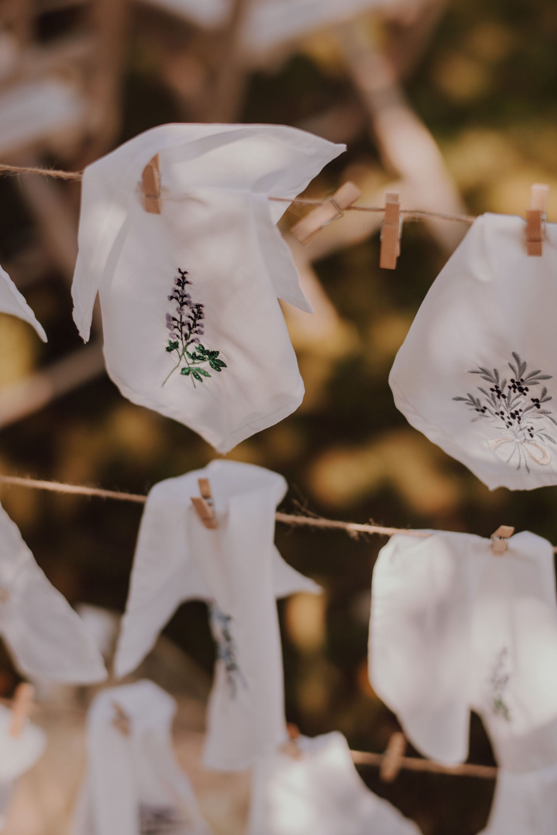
Q: From where this photo was taken, how far away is the lavender flower embroidery at (189, 335)?
A: 77.5 centimeters
Q: In this picture, how far from the camera is the hanging white cloth at (197, 272)?
A: 73.9 centimeters
Q: Give the depth of the wooden clothespin at (391, 232) relative to the camera.
A: 70.5 centimeters
Q: Camera-to-spot at (549, 263) range?
A: 69.1 centimeters
Q: Using depth, how far is the spot at (468, 603) from the lavender flower embroidery at (189, 335)?
A: 26.8 centimeters
